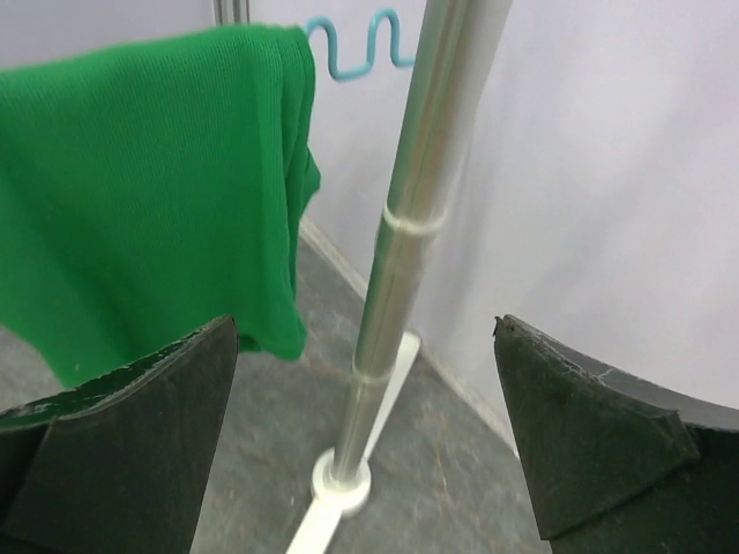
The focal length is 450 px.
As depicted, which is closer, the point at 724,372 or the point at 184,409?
the point at 184,409

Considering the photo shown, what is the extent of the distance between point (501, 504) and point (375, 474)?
0.437 ft

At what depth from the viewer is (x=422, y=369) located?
0.543m

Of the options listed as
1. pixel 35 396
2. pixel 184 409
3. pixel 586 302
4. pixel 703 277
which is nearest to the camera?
pixel 184 409

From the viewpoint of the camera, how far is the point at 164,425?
97 mm

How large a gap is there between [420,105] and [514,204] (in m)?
0.256

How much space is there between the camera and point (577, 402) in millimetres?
91

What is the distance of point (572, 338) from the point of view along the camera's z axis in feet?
1.232

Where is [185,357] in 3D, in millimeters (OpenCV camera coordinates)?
(-44, 19, 108)

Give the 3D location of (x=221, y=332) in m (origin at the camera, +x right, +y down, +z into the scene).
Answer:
(-0.044, 0.016, 0.134)

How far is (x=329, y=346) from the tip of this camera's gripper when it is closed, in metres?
0.402

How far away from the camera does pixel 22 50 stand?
45.3 cm

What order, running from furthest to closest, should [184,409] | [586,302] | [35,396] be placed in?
[35,396] → [586,302] → [184,409]

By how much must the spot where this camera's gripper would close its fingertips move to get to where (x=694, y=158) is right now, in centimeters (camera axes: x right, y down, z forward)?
(19.0, -8.6, 10.8)

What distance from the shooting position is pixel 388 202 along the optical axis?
0.163 m

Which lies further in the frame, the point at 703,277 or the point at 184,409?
the point at 703,277

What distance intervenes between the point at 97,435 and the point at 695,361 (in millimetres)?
358

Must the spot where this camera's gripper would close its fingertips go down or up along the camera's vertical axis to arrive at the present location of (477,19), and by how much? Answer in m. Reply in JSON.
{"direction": "up", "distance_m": 0.080}

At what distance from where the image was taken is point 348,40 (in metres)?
0.438

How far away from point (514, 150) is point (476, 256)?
0.363ft

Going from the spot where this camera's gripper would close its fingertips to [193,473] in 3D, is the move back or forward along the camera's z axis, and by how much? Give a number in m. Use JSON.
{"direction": "back", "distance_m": 0.037}

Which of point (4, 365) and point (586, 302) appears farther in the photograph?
point (4, 365)

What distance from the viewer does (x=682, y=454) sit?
0.061 metres

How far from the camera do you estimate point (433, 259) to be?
472 millimetres

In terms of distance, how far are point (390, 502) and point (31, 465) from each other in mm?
439

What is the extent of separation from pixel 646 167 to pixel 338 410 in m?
0.370

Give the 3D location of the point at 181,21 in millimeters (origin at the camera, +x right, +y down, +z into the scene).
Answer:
(-226, -310, 537)
